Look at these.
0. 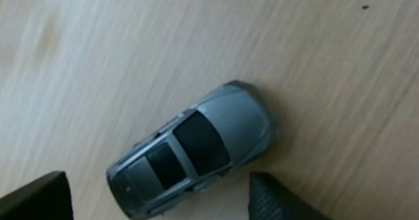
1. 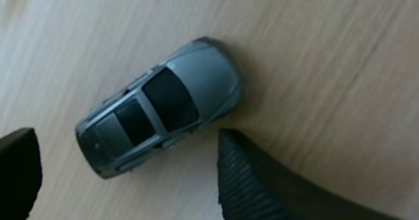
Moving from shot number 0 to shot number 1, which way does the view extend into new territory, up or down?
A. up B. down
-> B.
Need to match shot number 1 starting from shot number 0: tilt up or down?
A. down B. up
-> A.
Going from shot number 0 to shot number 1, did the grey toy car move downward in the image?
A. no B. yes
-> A.
